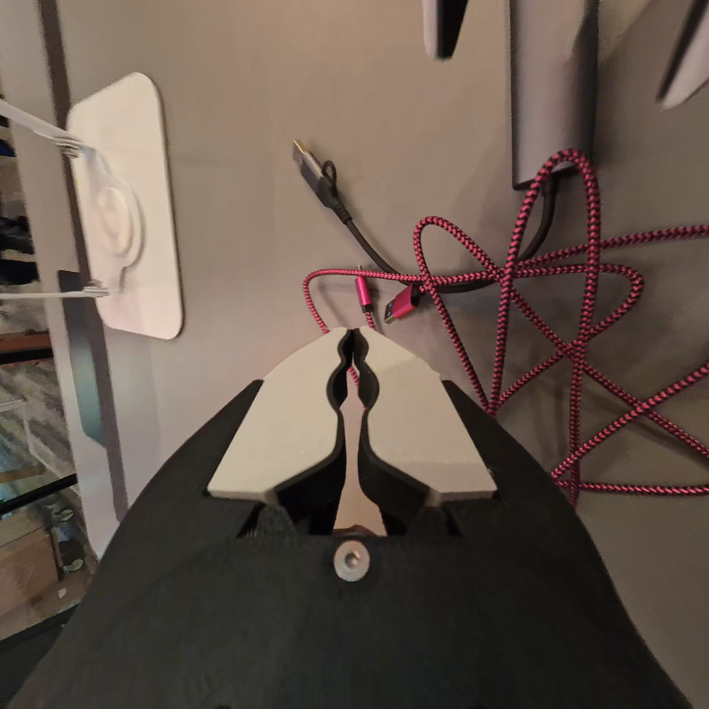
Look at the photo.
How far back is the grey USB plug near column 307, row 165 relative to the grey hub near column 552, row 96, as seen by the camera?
0.064 meters
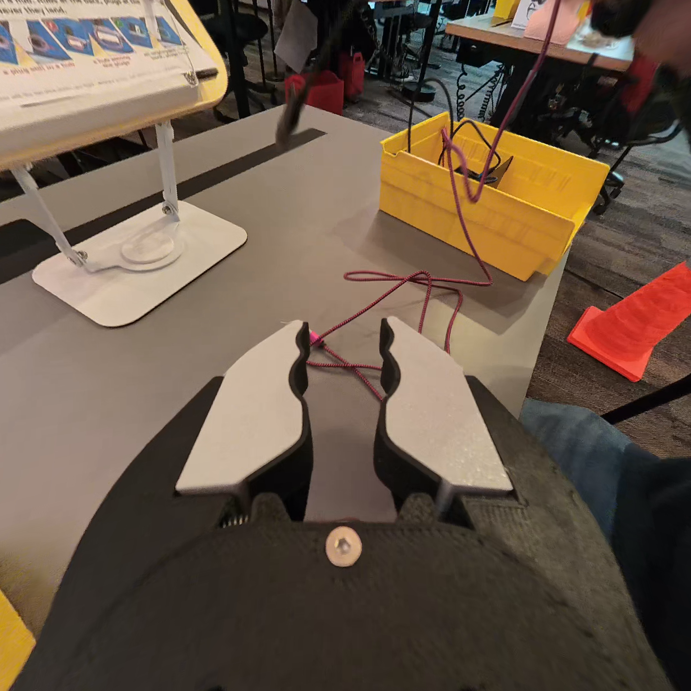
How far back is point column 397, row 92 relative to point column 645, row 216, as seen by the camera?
1.157 meters
